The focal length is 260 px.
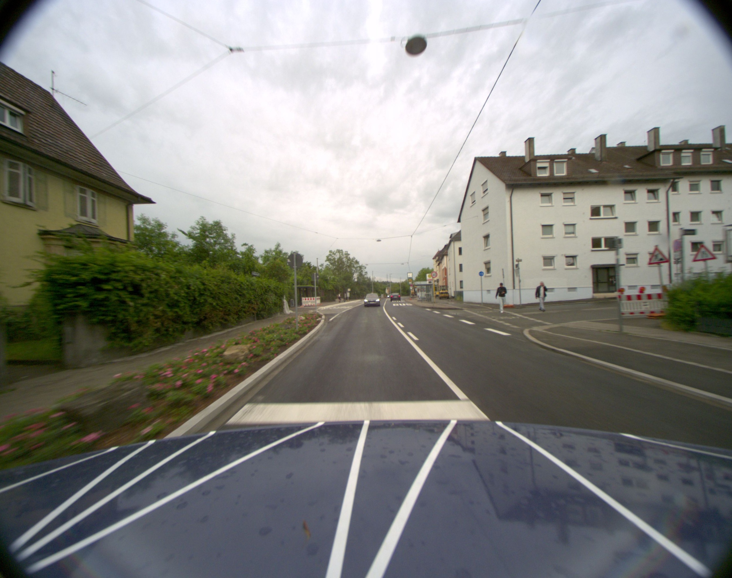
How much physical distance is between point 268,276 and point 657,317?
20.4m

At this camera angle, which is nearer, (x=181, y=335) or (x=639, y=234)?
(x=181, y=335)

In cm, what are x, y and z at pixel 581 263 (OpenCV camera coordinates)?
(1760, -237, 2118)

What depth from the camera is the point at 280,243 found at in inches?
1229

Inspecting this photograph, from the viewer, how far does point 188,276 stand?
29.8ft

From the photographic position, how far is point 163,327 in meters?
7.58

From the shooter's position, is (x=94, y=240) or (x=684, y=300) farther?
(x=94, y=240)

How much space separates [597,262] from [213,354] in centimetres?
2745

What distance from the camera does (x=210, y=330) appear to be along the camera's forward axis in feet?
32.6

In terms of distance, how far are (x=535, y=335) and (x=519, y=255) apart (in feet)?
49.9

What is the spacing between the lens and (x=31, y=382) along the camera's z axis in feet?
17.7

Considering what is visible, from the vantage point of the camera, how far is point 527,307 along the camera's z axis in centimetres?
1884

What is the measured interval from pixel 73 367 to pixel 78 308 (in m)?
1.45

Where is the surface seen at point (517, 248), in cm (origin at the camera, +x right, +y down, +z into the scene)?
(1237, -354, 2119)

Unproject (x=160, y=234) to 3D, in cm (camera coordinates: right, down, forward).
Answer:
(-1504, -417, 1871)

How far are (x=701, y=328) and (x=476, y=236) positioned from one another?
2102cm

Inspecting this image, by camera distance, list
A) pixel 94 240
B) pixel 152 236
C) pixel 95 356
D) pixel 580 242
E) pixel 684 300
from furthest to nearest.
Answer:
pixel 580 242
pixel 152 236
pixel 94 240
pixel 684 300
pixel 95 356

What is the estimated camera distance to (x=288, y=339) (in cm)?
852

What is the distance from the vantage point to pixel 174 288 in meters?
8.09

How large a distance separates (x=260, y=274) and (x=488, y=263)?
67.1 feet

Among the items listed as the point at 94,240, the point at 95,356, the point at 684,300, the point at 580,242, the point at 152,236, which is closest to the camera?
the point at 95,356

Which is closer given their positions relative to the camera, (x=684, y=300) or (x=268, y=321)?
(x=684, y=300)

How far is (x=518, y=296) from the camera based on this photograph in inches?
835
